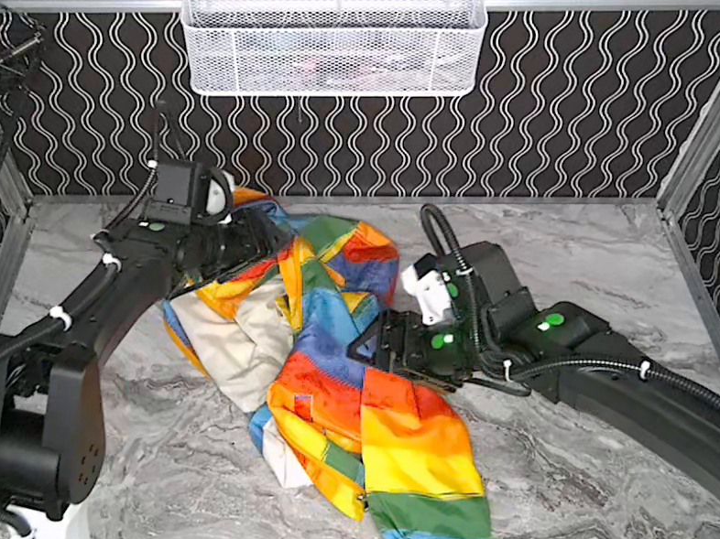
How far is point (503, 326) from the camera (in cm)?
63.9
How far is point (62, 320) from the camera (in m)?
0.544
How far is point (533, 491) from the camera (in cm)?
89.3
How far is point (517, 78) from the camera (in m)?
1.080
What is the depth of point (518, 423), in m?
0.957
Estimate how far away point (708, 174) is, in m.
1.163
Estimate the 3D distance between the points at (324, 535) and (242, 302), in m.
0.355
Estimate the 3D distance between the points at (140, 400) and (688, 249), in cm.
97.4
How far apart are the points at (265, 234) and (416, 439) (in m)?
0.334
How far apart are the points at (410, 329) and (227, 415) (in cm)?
35.5
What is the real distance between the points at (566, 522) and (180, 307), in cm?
60.9
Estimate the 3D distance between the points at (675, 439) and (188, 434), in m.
0.632
